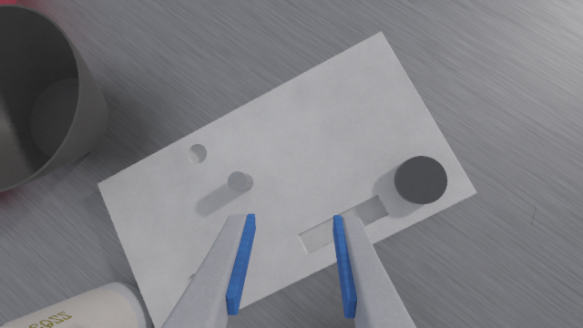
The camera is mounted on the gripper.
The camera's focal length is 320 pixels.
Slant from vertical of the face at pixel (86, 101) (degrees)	20
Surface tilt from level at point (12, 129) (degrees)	63
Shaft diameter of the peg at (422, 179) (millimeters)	26
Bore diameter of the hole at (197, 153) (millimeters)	13
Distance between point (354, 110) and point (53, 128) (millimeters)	203
